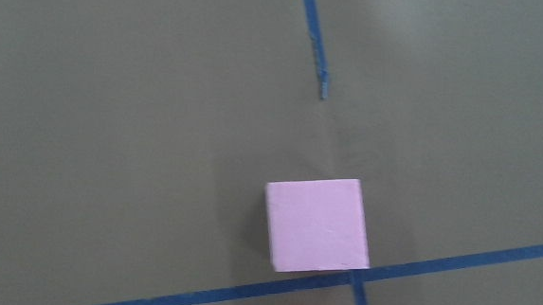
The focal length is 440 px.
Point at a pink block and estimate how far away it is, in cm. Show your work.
Position in the image: (315, 216)
Edge pixels: (269, 227), (364, 223)
Size in the image = sqrt((364 - 269)**2 + (227 - 223)**2) = 95 px
Real size ~ 6.7 cm
Depth = focal length * real size / size in the image = 440 * 6.7 / 95 = 31.0 cm
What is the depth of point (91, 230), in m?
0.374
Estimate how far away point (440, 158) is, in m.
0.384
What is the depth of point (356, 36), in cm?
39.8
